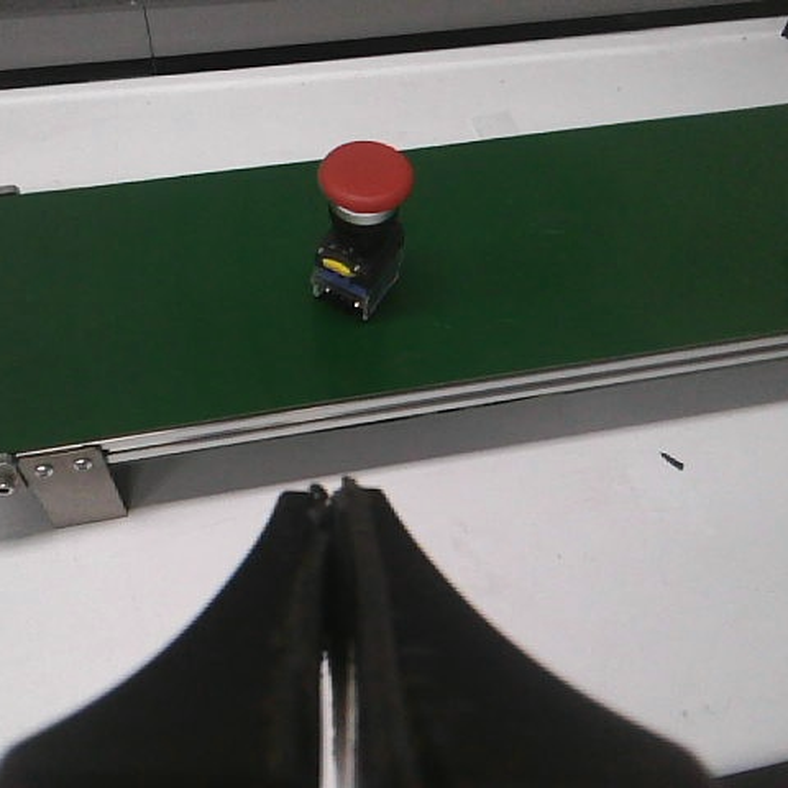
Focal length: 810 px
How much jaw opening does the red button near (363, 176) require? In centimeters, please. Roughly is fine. 4 centimeters
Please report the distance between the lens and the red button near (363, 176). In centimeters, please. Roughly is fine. 32 centimeters
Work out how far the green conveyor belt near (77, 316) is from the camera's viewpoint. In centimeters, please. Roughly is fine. 37 centimeters
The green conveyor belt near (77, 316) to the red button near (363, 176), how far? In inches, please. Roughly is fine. 6 inches
